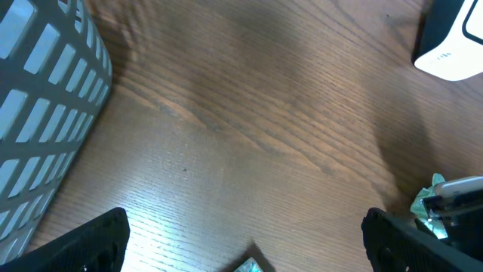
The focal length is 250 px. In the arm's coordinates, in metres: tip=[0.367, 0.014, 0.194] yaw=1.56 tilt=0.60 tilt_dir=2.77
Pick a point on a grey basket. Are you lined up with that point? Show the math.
Grey basket: at (56, 66)
Where the gripper would land, going straight down: (201, 179)
Error right in the picture ≈ -0.093 m
Error up in the picture ≈ 0.074 m
Picture right, in the arm's axes = (cos(yaw), sin(yaw)) = (cos(1.56), sin(1.56)) = (0.011, 1.000)
Picture up, in the arm's axes = (-sin(yaw), cos(yaw)) = (-1.000, 0.011)
Move = error right × picture right + error up × picture up = -0.093 × (0.011, 1.000) + 0.074 × (-1.000, 0.011) = (-0.075, -0.092) m
Goal = tip + move = (0.367, 0.014) + (-0.075, -0.092) = (0.292, -0.078) m
Distance to move = √((-0.075)² + (-0.092)²) = 0.119 m
Lined up (within 0.02 m)? 0.119 ≥ 0.02, so no
